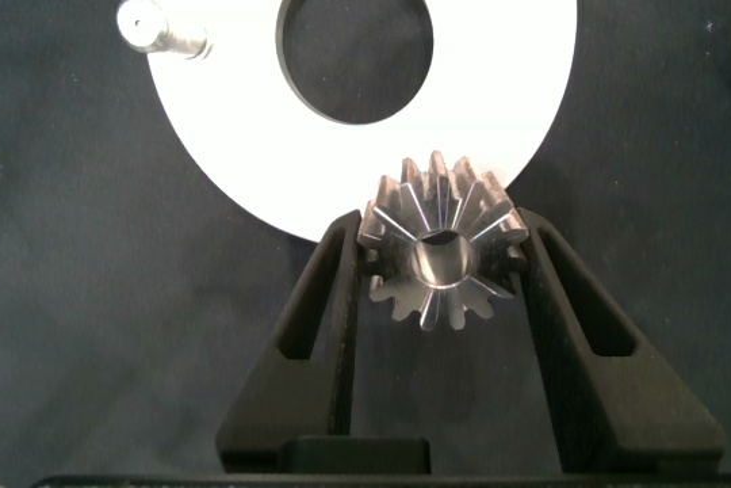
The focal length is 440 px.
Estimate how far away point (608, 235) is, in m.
0.16
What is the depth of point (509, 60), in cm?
13.6
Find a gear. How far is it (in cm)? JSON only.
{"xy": [441, 228], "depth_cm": 10.5}
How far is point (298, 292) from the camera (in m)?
0.09
